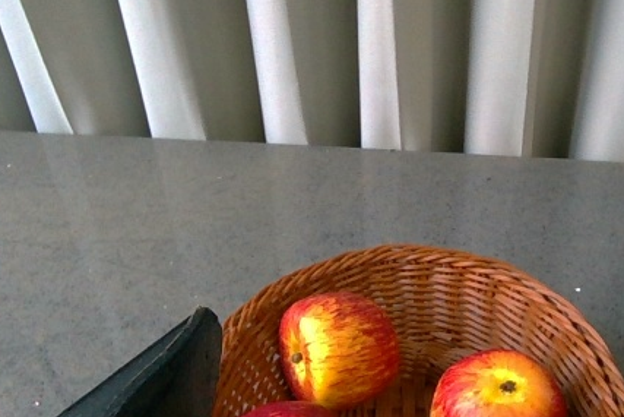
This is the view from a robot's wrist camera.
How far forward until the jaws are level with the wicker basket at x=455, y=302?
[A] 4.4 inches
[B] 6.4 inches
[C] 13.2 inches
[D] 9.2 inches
[D] 9.2 inches
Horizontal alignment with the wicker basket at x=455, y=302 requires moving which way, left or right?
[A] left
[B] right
[B] right
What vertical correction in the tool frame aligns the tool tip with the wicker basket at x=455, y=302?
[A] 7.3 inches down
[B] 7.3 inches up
[A] 7.3 inches down
